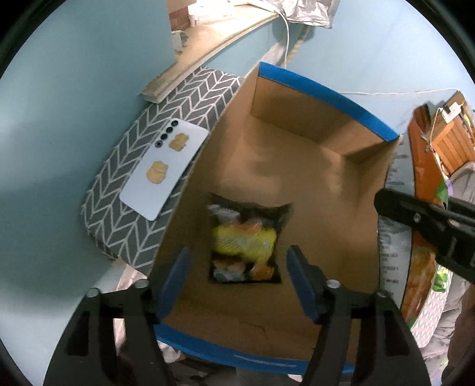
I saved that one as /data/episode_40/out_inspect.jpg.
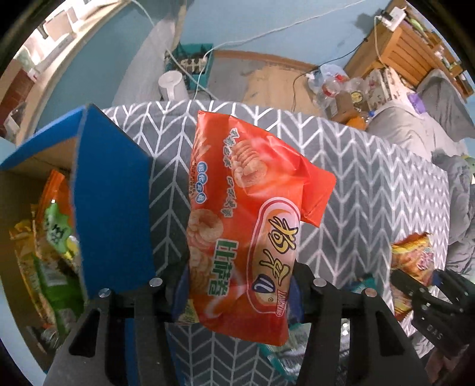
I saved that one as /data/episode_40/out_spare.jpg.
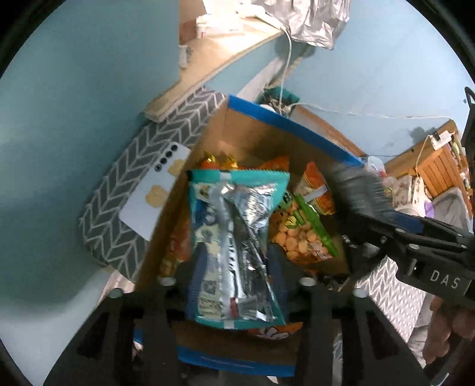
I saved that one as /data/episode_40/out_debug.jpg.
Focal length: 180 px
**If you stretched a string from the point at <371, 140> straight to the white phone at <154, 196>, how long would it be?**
The point at <371, 140> and the white phone at <154, 196> sit about 60.9 in from each other.

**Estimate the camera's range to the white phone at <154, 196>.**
The white phone at <154, 196> sits 10.2 in from the camera.

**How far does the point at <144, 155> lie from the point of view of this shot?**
The point at <144, 155> has a depth from the camera of 10.9 in.

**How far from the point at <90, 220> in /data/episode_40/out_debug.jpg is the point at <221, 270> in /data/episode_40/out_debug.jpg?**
A string stretched from the point at <221, 270> in /data/episode_40/out_debug.jpg to the point at <90, 220> in /data/episode_40/out_debug.jpg would measure 9.7 in.

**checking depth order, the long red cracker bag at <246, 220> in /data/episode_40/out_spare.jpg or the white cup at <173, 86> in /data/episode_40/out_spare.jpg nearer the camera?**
Of the long red cracker bag at <246, 220> in /data/episode_40/out_spare.jpg and the white cup at <173, 86> in /data/episode_40/out_spare.jpg, the one in front from the camera's view is the long red cracker bag.

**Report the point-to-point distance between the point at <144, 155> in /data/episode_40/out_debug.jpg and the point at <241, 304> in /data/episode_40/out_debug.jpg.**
As the crow flies, the point at <144, 155> in /data/episode_40/out_debug.jpg to the point at <241, 304> in /data/episode_40/out_debug.jpg is 10.6 in.

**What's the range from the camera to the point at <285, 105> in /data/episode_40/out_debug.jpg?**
Looking through the camera, the point at <285, 105> in /data/episode_40/out_debug.jpg is about 46.2 in away.

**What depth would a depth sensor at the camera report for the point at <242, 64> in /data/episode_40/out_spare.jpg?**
From where the picture was taken, the point at <242, 64> in /data/episode_40/out_spare.jpg is about 38.9 in away.

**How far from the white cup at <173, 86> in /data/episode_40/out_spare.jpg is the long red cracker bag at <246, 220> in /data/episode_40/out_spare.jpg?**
As the crow flies, the long red cracker bag at <246, 220> in /data/episode_40/out_spare.jpg to the white cup at <173, 86> in /data/episode_40/out_spare.jpg is 32.7 in.

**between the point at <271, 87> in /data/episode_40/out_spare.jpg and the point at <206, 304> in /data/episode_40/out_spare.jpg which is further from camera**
Checking the point at <271, 87> in /data/episode_40/out_spare.jpg against the point at <206, 304> in /data/episode_40/out_spare.jpg, the farther from the camera turns out to be the point at <271, 87> in /data/episode_40/out_spare.jpg.

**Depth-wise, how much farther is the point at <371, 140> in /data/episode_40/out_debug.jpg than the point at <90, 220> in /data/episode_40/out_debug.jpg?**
The distance from the camera to the point at <371, 140> in /data/episode_40/out_debug.jpg exceeds that to the point at <90, 220> in /data/episode_40/out_debug.jpg by 34.3 in.

